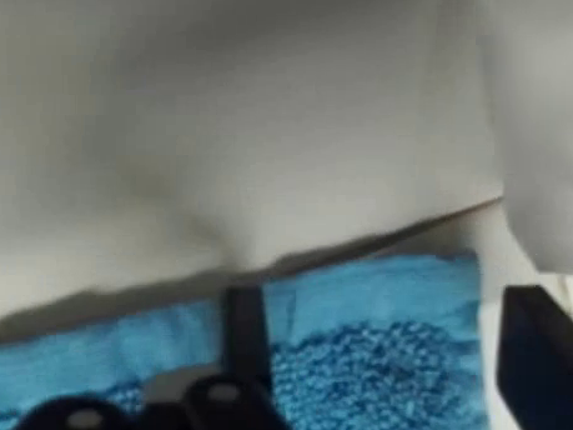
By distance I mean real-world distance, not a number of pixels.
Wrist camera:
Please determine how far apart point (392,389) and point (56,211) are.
Looks like 73 millimetres.
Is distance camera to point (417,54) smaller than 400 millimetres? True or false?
True
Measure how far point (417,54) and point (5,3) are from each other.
Estimated: 76 millimetres.
